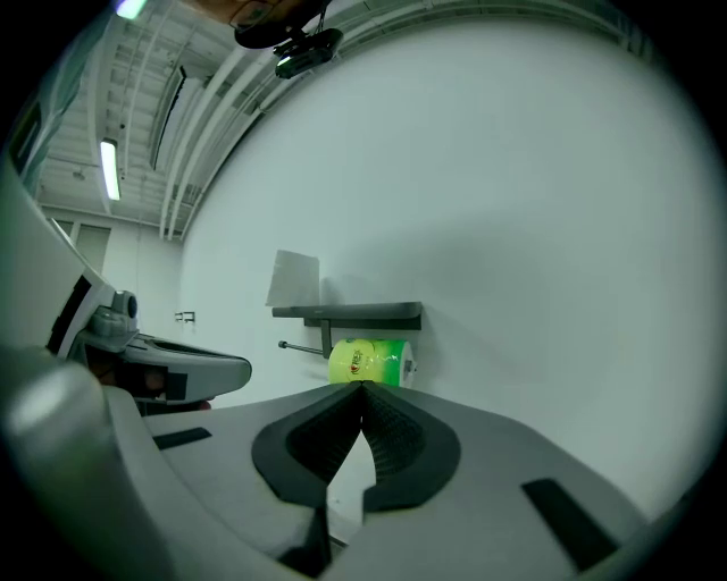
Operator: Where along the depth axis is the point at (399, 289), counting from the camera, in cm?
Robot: Approximately 30cm.
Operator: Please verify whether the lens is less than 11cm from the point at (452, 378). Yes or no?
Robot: No.
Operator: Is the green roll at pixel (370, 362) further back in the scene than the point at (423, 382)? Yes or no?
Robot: No.
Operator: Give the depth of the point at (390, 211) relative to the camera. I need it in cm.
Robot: Approximately 32cm.
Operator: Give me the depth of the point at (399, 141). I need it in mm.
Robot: Approximately 320mm.
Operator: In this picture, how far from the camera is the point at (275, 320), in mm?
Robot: Approximately 481mm.
